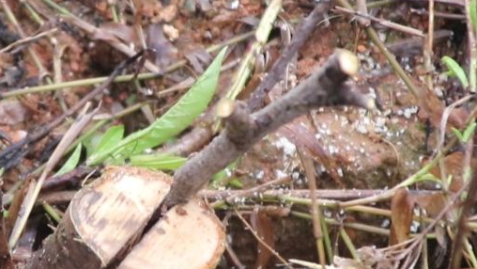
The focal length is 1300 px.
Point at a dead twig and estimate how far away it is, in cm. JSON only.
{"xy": [267, 122], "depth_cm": 47.6}
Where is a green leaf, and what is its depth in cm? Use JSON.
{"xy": [170, 117], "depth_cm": 65.2}
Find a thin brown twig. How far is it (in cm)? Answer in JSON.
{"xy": [455, 261], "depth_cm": 47.8}
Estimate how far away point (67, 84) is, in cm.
75.4
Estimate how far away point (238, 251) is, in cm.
74.4
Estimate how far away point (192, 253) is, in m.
0.550
